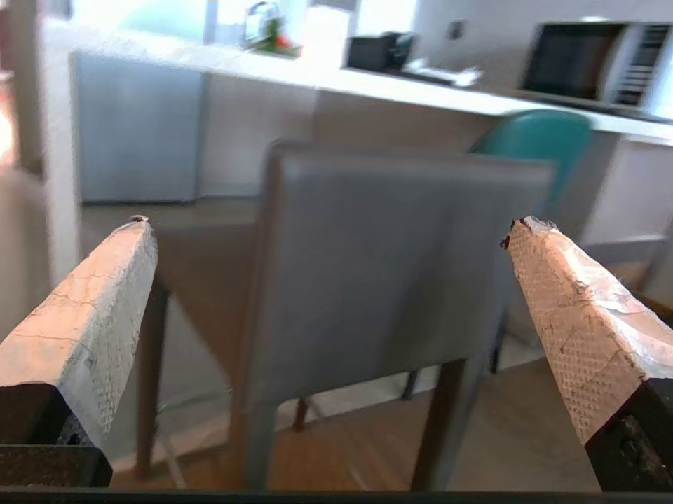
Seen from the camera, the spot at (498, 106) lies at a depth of 1.07 metres.
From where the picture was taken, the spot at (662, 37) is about 1.54 metres away.
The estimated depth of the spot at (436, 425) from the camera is 0.69 metres.
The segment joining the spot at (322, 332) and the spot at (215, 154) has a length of 2.36 metres.
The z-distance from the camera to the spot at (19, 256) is 1.63 metres.
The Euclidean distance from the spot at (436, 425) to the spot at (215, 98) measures 2.23 metres.
